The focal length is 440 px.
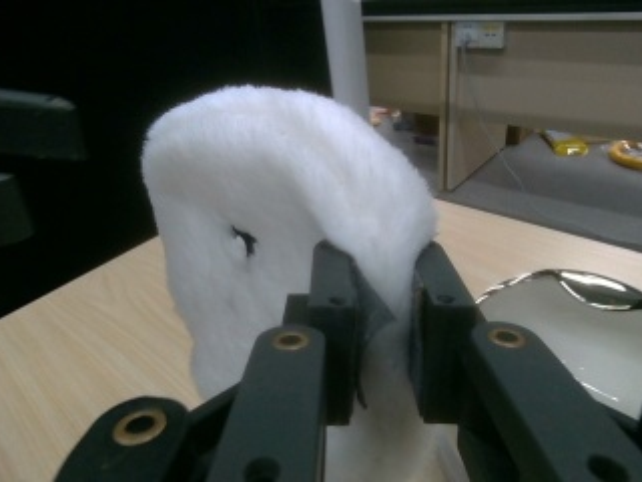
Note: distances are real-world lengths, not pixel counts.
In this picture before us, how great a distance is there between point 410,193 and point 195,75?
1218 mm

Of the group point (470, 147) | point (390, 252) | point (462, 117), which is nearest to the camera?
point (390, 252)

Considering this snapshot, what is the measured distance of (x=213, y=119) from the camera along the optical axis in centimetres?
9.7

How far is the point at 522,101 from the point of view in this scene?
4.649 feet

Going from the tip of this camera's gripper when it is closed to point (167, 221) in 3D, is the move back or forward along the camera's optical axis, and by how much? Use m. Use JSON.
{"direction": "forward", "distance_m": 0.020}

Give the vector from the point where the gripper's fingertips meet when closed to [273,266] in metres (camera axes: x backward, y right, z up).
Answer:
(-0.006, -0.025, 0.000)

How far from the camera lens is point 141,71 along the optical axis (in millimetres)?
1065

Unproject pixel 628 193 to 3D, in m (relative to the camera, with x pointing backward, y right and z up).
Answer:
(-1.598, 1.163, 0.178)

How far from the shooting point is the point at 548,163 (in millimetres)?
1878

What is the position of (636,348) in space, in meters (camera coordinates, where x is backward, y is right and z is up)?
(-0.178, 0.133, -0.045)

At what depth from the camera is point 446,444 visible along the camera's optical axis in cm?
26.8

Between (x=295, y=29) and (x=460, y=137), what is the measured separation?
2.554 feet

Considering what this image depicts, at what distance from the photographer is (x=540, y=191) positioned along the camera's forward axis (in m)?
1.701

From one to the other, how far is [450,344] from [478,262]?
37.9cm

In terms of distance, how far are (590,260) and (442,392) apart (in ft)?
1.333

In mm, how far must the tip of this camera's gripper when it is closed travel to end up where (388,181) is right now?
29

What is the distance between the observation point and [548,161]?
1.901 meters

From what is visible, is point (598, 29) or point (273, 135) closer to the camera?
point (273, 135)

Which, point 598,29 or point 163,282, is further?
point 598,29

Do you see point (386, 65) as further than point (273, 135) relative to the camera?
Yes

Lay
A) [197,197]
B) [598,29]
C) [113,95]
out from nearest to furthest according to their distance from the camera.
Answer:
[197,197] → [113,95] → [598,29]

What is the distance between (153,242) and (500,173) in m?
1.667

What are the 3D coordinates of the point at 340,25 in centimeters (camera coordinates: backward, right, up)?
(-22.0, 1.0, 10.9)

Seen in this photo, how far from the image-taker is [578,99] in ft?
4.232

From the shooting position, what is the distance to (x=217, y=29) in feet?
3.906

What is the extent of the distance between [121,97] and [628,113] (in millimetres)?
1368

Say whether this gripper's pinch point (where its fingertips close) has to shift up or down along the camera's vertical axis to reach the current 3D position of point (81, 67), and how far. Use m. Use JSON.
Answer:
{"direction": "up", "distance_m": 0.388}
